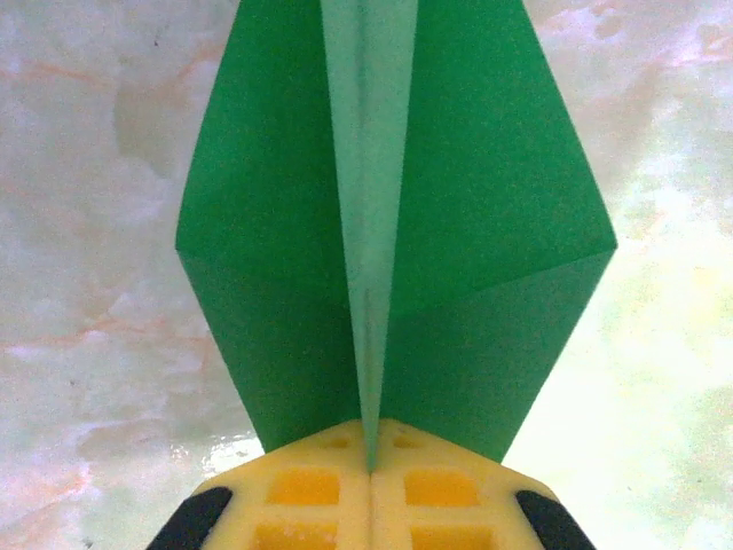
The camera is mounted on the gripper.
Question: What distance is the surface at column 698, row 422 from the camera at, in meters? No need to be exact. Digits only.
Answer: 0.13

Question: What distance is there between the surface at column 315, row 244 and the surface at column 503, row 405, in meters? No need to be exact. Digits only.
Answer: 0.05

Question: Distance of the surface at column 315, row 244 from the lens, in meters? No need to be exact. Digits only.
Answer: 0.07

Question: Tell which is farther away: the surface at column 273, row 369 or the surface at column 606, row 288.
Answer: surface at column 606, row 288

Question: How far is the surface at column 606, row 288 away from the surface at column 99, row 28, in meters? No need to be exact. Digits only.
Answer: 0.14

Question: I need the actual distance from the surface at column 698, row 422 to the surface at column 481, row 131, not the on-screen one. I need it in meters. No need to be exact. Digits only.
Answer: 0.12

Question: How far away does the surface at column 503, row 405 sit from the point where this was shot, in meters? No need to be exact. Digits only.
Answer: 0.09

